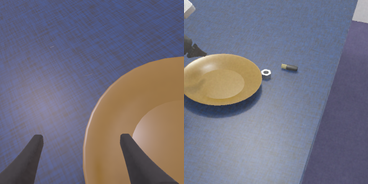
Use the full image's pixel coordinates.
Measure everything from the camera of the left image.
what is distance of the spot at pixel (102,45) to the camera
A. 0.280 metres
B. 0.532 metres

A

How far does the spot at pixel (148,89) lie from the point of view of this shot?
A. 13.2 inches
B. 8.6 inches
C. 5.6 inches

B

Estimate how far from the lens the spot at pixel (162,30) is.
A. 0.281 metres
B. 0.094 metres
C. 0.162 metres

A

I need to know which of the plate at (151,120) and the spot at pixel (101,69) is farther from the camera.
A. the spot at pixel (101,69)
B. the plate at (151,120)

A

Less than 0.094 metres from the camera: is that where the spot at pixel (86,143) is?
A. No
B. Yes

A

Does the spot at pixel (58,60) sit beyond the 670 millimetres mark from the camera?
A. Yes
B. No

B

